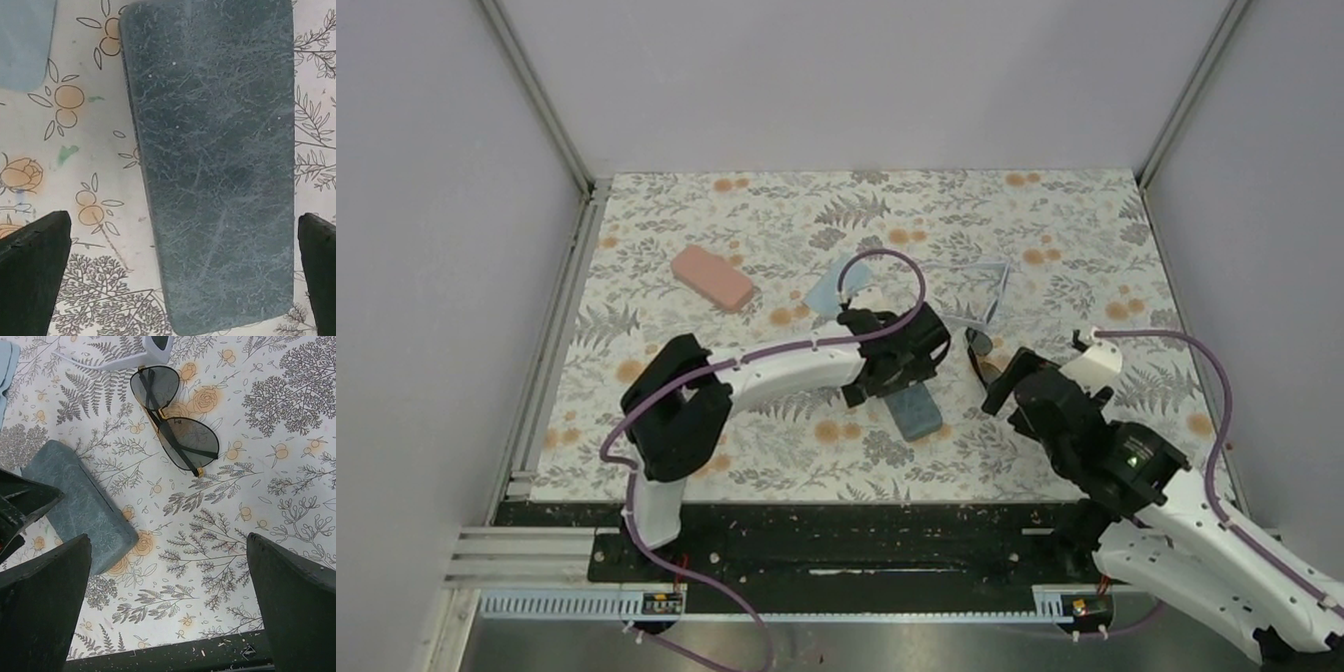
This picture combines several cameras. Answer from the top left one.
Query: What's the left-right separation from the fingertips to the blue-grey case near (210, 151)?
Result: Right by 0.011 m
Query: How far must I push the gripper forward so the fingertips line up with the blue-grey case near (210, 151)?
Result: ~0.029 m
